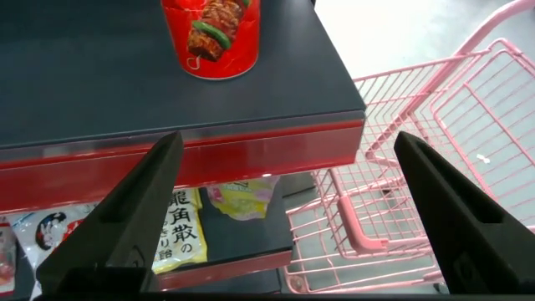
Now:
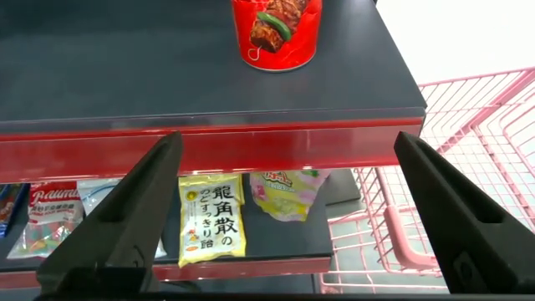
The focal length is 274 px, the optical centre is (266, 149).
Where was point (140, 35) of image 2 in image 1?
[62, 43]
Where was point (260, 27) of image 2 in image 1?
[197, 36]
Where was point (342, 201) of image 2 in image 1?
[298, 192]
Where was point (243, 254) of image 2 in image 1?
[205, 259]
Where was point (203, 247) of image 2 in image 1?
[162, 258]
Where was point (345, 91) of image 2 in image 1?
[289, 98]
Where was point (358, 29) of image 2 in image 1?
[298, 32]
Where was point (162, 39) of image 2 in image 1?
[89, 48]
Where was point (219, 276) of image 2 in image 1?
[182, 285]
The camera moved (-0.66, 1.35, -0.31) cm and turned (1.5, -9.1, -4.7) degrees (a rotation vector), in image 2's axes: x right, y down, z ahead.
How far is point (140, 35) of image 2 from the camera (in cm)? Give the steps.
Same point in image 1: (62, 43)
Lens distortion: small
Corrected for the turn = (62, 43) rotated by (-1.5, 9.1, 4.7) degrees = (132, 48)
Shift in y = 48 - 35 = 13 px
Pixels from centre = 48 - 149 = -101 px
Depth = (focal length * move down - pixels from centre * move ahead) / shift = (274 * 1.35 - (-101) * (-0.31)) / 13 = (369.9 - 31.31) / 13 = 338.59 / 13 = 26.0 cm
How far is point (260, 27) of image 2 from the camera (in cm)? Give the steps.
Same point in image 1: (197, 36)
Lens distortion: small
Corrected for the turn = (197, 36) rotated by (-1.5, 9.1, 4.7) degrees = (251, 44)
Shift in y = 44 - 27 = 17 px
Pixels from centre = 44 - 149 = -105 px
Depth = (focal length * move down - pixels from centre * move ahead) / shift = (274 * 1.35 - (-105) * (-0.31)) / 17 = (369.9 - 32.55) / 17 = 337.35 / 17 = 19.8 cm
